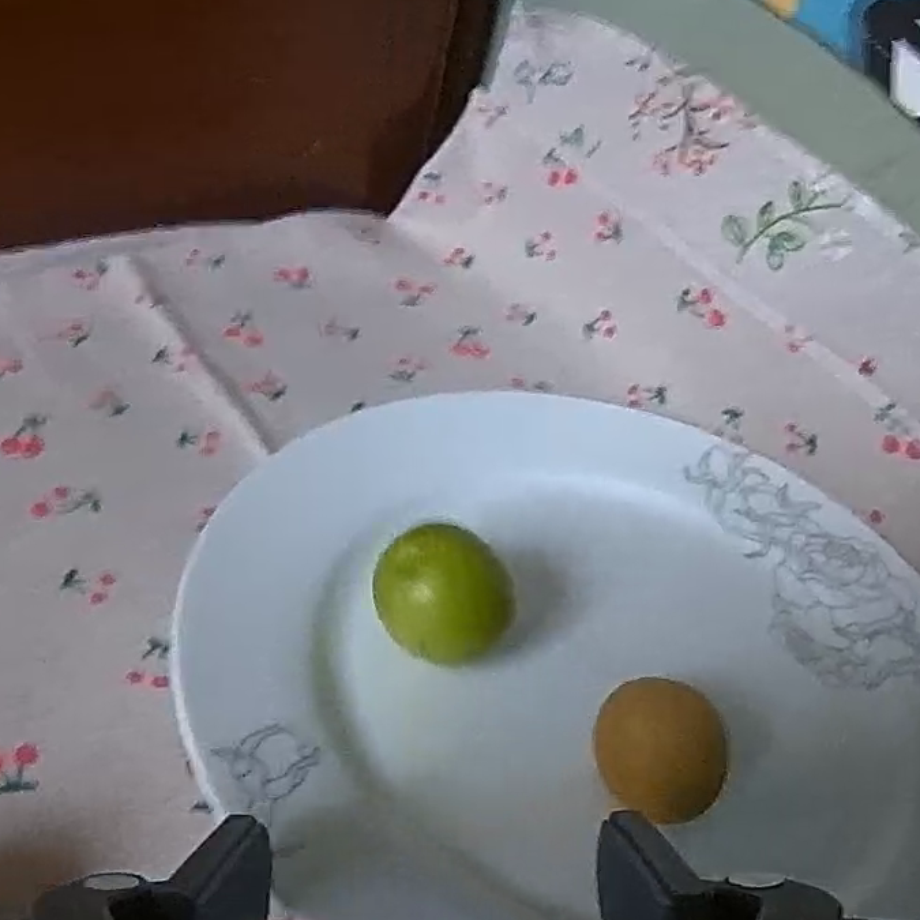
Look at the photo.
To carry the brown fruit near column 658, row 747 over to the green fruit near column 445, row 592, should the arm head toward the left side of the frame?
yes
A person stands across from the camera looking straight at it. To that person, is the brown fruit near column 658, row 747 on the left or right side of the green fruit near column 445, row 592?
left
